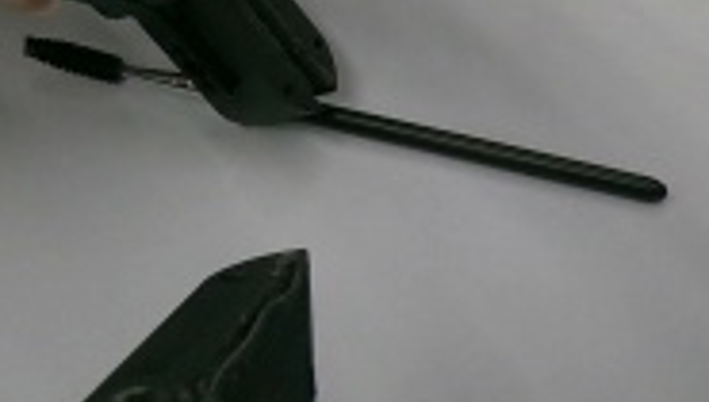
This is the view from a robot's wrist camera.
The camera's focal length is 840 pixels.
the wand at (500, 155) range from camera (mm) ... 200
lens-to-point at (335, 162) distance (mm) ... 211
depth at the point at (511, 166) (mm) ... 200
measured distance the point at (335, 162) to the wand at (500, 155) (mm) ... 41
